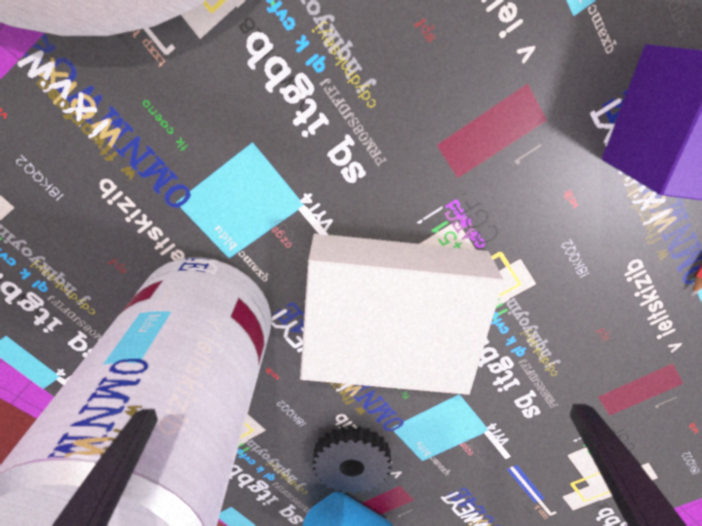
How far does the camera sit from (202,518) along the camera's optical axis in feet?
0.44

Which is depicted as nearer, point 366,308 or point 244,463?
point 366,308

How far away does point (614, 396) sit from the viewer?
265 mm

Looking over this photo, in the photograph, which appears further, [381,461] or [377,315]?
[381,461]

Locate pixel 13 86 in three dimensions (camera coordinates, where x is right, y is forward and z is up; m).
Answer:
(-0.137, 0.190, 0.072)

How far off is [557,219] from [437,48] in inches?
3.71

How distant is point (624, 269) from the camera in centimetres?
22.6

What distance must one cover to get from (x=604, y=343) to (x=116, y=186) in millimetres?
254

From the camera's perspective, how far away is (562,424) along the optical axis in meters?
0.28

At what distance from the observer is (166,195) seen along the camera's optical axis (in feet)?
0.69

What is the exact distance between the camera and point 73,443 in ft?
0.41

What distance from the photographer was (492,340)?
0.25 m

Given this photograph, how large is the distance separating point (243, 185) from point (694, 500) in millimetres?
348

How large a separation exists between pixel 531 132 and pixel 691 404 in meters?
0.19

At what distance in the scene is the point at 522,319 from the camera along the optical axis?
0.24m

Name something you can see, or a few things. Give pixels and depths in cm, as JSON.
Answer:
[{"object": "can", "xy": [167, 367], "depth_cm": 15.7}, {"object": "gear", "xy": [352, 448], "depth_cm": 27.2}, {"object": "box", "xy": [397, 314], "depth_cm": 20.6}]

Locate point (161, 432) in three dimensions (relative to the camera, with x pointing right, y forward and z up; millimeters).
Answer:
(-55, 137, -50)

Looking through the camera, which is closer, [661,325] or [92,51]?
[92,51]
